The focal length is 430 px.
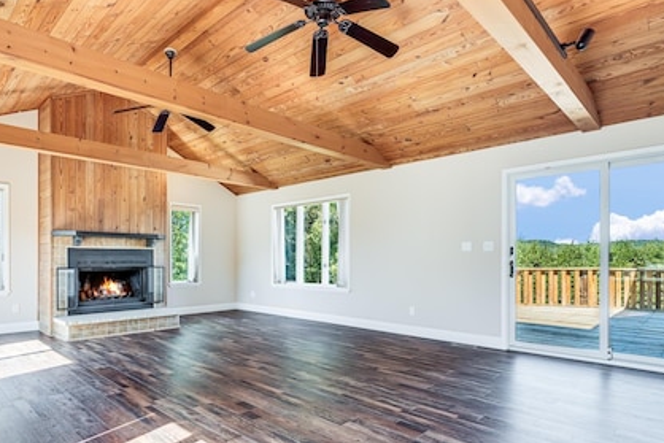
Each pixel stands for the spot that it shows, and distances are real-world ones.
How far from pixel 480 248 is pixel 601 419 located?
278cm

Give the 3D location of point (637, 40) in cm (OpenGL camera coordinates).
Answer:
(243, 143, -387)

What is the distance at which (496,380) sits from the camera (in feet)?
13.1

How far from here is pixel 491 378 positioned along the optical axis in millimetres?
4030

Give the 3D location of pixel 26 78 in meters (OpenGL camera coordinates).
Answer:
(-3.44, 1.59, -4.72)

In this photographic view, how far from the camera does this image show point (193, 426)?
2.70m

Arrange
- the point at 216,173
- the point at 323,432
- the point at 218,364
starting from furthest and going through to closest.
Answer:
the point at 216,173, the point at 218,364, the point at 323,432

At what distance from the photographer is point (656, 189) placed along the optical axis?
4.63 m

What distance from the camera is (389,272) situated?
6529 millimetres

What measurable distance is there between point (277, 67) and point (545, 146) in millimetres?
3195

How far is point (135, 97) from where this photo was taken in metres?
3.54

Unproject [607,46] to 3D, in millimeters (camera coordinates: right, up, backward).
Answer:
(2255, 1421, -3962)

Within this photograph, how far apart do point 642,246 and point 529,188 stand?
1.28 m

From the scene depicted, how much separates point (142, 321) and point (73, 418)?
3489 millimetres

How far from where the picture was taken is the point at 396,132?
19.2 ft

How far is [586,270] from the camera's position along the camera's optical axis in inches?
195

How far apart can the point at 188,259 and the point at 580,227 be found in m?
6.51

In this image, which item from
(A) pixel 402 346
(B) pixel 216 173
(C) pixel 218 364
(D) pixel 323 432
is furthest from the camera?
(B) pixel 216 173

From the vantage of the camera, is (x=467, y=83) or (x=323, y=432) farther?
(x=467, y=83)

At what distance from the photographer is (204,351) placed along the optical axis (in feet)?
16.1

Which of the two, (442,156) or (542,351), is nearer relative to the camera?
(542,351)

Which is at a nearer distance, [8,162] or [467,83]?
[467,83]

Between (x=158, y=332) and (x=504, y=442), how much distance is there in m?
4.99
